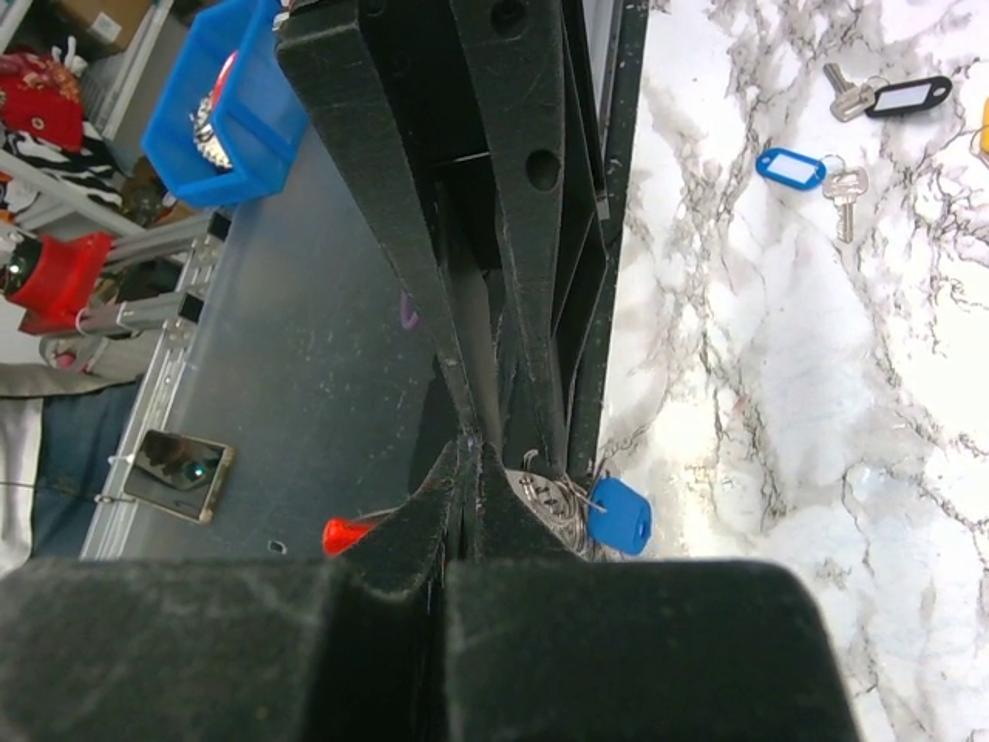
Operator: Passing an item from the spot of the black-tagged key seen at [912, 96] to the spot of the blue-tagged key seen at [618, 515], which image direction does it move: right or left?
Robot: left
Operator: Treating the image as a 2D array with row 0 at the bottom, is the blue-tagged key seen at [618, 515] in a higher-numbered row than the black-tagged key seen at [912, 96]?
Robot: no
Operator: If one person said the black-tagged key seen at [912, 96] is left of the blue-tagged key seen at [618, 515] and another said the blue-tagged key seen at [618, 515] is left of the black-tagged key seen at [912, 96], which claim would be wrong, the second claim or the first claim?
Robot: the first claim
